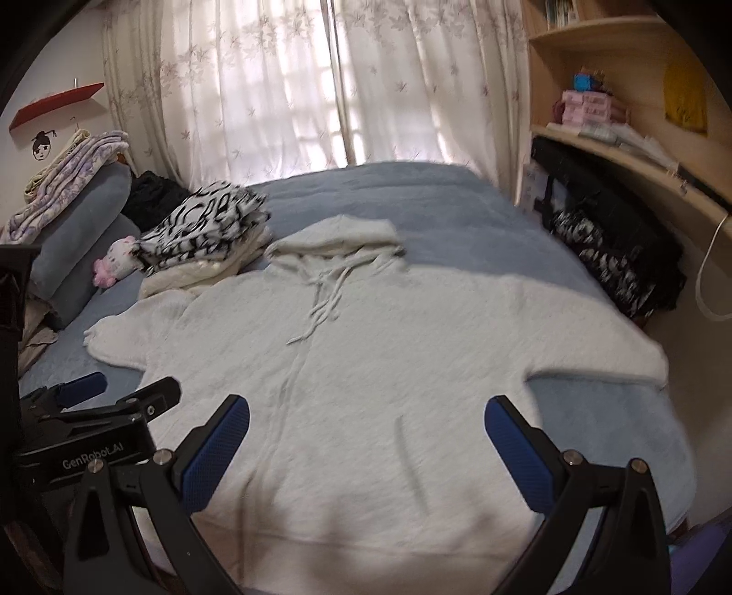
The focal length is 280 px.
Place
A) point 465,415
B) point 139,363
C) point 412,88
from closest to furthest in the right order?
point 465,415 → point 139,363 → point 412,88

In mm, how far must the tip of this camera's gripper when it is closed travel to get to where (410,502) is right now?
142

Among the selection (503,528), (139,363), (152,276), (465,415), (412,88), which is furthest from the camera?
(412,88)

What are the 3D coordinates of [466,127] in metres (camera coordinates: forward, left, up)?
(1.011, -0.456, 0.855)

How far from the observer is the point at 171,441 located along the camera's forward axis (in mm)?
265

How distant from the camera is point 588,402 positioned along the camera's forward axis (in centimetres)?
25.6

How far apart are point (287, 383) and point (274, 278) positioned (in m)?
0.262

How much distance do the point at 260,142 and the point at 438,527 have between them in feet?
5.144

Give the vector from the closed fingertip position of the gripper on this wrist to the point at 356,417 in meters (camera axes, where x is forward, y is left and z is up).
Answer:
(0.169, 0.012, -0.077)

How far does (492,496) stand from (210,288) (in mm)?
559

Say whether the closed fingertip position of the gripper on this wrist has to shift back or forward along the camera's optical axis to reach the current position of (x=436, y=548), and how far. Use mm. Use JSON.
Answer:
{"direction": "forward", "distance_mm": 30}

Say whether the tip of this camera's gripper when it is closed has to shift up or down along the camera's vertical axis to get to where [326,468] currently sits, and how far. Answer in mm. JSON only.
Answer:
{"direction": "down", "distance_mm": 111}

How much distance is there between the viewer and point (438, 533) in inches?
6.67

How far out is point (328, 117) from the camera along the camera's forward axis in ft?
3.615

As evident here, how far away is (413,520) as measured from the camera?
0.183m

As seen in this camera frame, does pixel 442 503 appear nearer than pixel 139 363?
Yes

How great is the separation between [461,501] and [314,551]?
0.132m

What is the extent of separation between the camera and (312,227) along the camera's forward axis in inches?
25.51

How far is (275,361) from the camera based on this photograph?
37.5cm

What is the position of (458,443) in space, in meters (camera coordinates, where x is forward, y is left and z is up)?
(0.245, -0.090, -0.126)

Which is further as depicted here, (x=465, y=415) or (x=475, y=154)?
(x=475, y=154)

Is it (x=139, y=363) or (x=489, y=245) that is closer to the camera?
(x=139, y=363)

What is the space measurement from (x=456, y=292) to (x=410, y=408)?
22.8 cm

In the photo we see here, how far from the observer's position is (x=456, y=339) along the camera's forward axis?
369mm

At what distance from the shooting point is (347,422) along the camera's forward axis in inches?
11.58

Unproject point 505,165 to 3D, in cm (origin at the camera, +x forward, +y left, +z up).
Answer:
(105.8, -64.9, 69.8)

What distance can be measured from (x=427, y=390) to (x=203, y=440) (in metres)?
0.275
